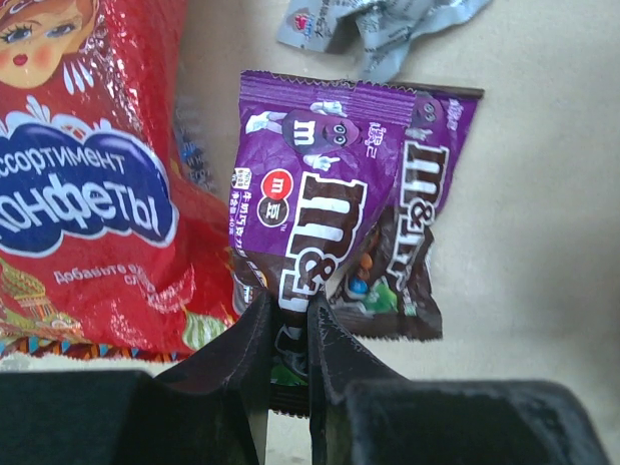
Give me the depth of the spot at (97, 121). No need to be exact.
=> Approximately 5 in
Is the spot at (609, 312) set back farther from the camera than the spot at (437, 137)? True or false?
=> True
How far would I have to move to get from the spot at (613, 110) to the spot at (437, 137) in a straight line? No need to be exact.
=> Approximately 3 in
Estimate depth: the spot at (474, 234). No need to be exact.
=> Approximately 8 in
